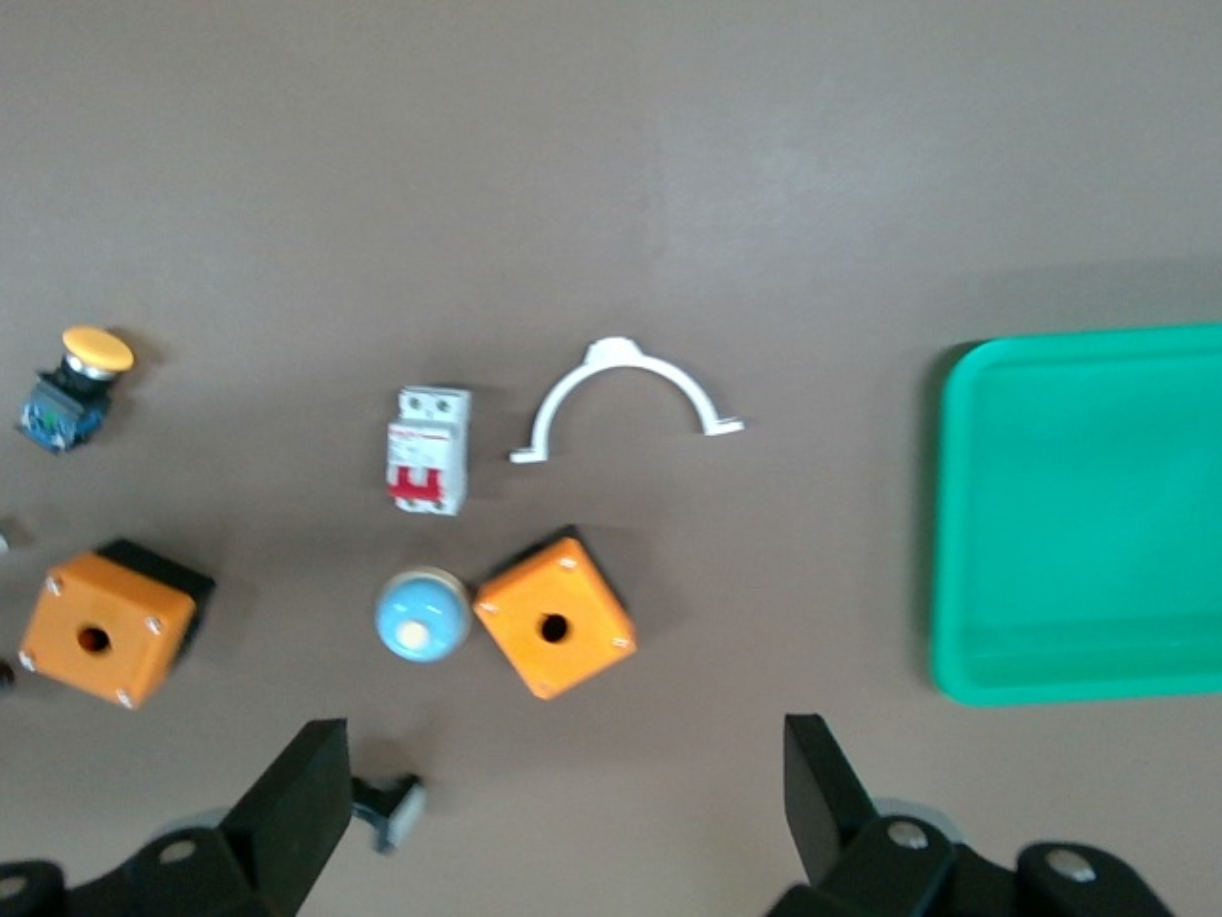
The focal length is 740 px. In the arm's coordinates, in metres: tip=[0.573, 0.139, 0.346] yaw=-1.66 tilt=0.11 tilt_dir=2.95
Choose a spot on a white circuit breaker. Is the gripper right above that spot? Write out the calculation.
White circuit breaker: pixel (426, 440)
Going straight down, the gripper lands at: (600, 432)
Gap right in the picture: about -0.102 m
Gap up in the picture: about 0.008 m
Picture right, in the arm's axes = (cos(yaw), sin(yaw)) = (cos(-1.66), sin(-1.66)) = (-0.089, -0.996)
Picture up, in the arm's axes = (-sin(yaw), cos(yaw)) = (0.996, -0.089)
Move = gap right * picture right + gap up * picture up = -0.102 * (-0.089, -0.996) + 0.008 * (0.996, -0.089) = (0.017, 0.101) m
Goal = tip + move = (0.573, 0.139) + (0.017, 0.101) = (0.590, 0.240) m
Distance to move = sqrt(0.017^2 + 0.101^2) = 0.102 m
Lined up (within 0.02 m)? 0.102 >= 0.02, so no
